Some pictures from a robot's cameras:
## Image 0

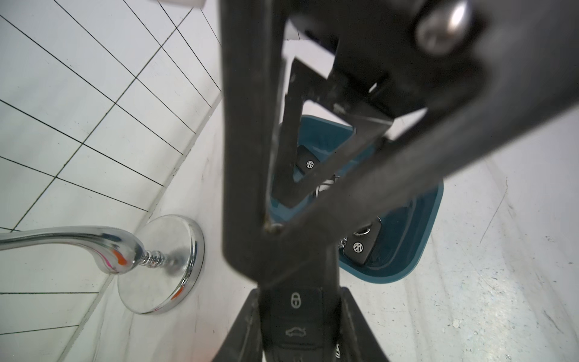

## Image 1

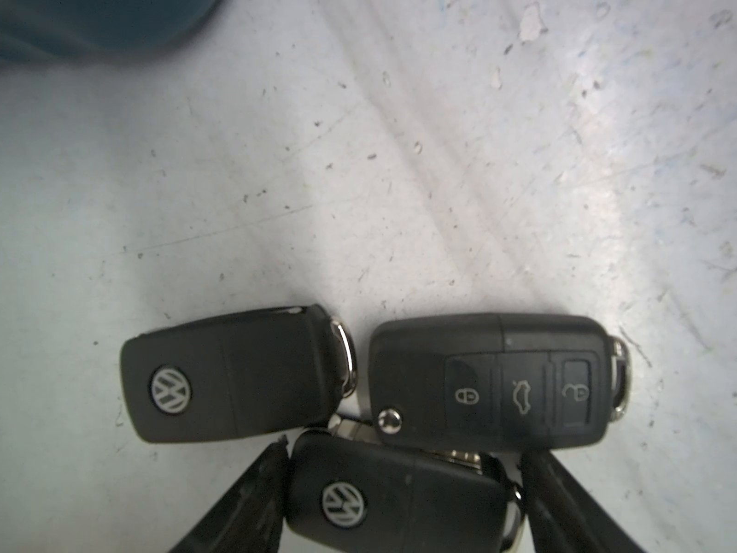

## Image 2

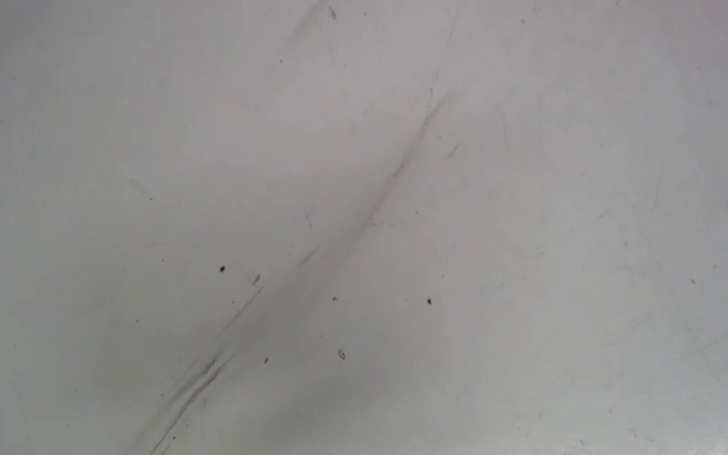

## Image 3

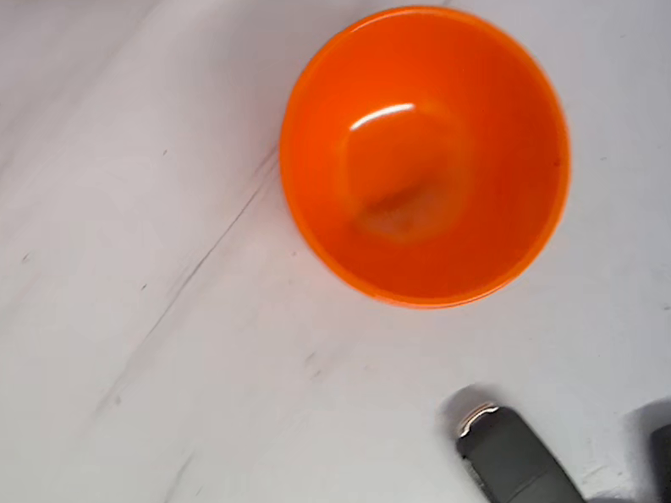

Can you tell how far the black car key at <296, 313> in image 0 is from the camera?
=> The depth is 7.5 centimeters.
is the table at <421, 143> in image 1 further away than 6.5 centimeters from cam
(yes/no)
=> Yes.
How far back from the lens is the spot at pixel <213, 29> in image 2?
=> Close to 16.0 centimeters.
